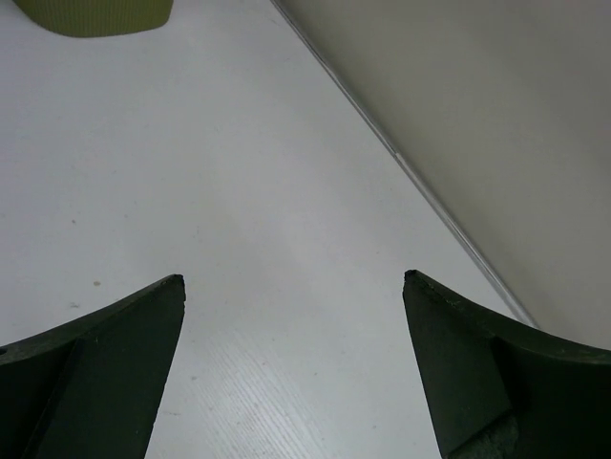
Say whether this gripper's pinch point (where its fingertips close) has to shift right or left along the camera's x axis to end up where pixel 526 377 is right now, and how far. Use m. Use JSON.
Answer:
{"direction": "right", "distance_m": 0.044}

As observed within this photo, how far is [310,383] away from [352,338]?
7.7 cm

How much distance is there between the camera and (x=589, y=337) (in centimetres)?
58.1

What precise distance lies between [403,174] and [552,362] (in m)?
0.600

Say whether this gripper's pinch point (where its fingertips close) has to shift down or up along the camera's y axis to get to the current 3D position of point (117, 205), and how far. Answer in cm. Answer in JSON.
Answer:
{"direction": "up", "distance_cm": 4.8}

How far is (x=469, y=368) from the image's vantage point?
0.294ft

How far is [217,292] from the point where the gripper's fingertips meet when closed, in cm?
27.4

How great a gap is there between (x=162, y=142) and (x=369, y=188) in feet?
0.995

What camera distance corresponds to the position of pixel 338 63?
2.404ft

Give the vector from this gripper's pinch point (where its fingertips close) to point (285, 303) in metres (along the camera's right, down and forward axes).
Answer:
(-0.019, 0.062, 0.282)

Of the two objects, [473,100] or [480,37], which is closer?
[480,37]

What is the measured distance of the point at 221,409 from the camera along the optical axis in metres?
0.352

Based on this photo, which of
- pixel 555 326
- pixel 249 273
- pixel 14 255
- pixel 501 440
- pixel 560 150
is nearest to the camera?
pixel 501 440

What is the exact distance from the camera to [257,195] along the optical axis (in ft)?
1.589

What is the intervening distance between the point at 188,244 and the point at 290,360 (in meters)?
0.168

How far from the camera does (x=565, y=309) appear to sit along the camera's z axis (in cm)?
59.3

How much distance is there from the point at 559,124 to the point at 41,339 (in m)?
0.609

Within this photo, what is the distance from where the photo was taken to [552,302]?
1.980 feet

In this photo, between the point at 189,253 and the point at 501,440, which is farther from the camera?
the point at 189,253

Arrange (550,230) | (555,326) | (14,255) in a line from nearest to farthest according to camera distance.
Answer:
(14,255) < (550,230) < (555,326)

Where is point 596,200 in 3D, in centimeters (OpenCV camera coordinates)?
(39.4, -4.4, 50.9)

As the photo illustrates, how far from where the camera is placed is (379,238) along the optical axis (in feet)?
1.781

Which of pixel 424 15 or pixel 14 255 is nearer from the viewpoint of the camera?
pixel 14 255

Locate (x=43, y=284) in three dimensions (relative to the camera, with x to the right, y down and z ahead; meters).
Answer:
(-0.239, 0.047, 0.338)

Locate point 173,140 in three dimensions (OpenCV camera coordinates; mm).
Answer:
(-168, -115, 470)

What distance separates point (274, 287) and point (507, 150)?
0.412 meters

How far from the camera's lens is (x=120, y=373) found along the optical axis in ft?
0.323
